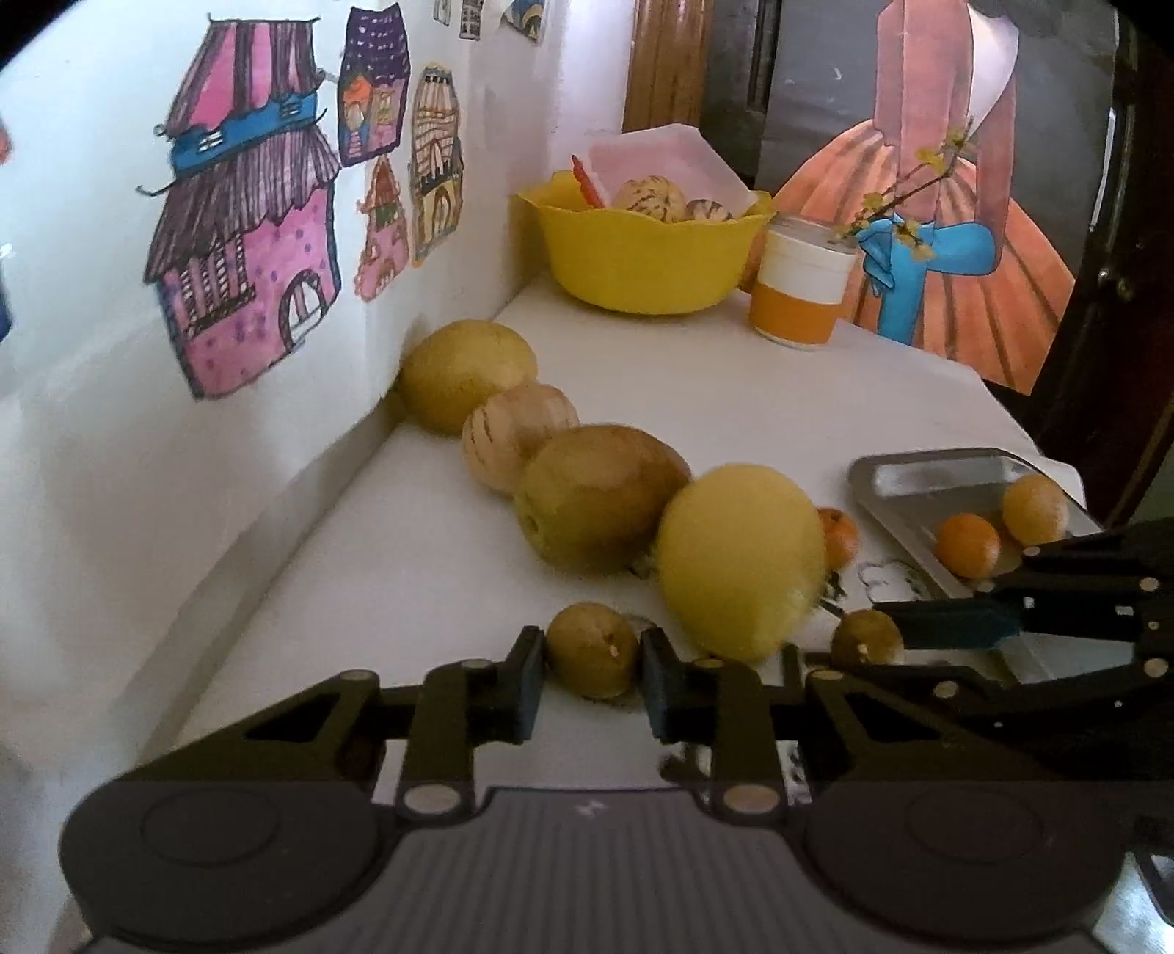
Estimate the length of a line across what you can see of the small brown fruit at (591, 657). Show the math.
Physical size: about 2.7 cm
Opposite edges: (579, 696), (607, 606)
Apparent size = sqrt((607 - 579)^2 + (696 - 606)^2) = 94 px
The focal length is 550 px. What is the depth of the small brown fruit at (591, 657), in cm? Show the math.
Depth = focal length * physical size / apparent size = 550 * 2.7 / 94 = 15.8 cm
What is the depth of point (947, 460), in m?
0.280
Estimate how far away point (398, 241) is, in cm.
20.1
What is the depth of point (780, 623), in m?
0.156
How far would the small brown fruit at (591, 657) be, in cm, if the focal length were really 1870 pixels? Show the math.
Depth = focal length * physical size / apparent size = 1870 * 2.7 / 94 = 53.7 cm
